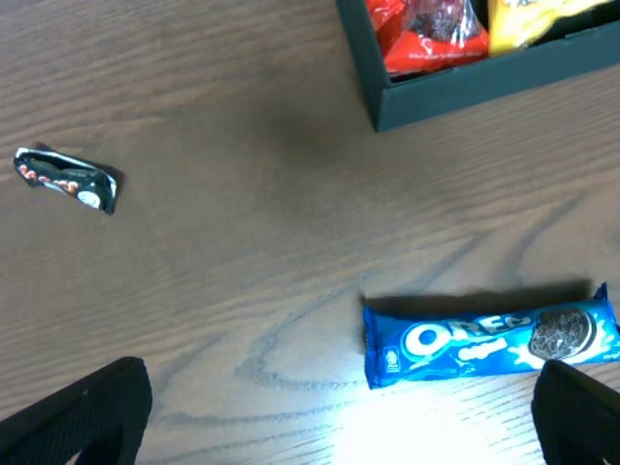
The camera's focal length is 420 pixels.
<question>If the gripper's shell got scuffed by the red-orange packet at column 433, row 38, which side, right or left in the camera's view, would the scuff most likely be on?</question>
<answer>right</answer>
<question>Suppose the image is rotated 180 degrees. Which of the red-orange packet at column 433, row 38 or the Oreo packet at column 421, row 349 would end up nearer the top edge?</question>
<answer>the Oreo packet</answer>
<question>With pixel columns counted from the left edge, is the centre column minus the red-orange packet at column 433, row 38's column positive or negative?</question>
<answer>negative</answer>
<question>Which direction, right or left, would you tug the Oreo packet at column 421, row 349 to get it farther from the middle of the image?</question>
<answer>right</answer>
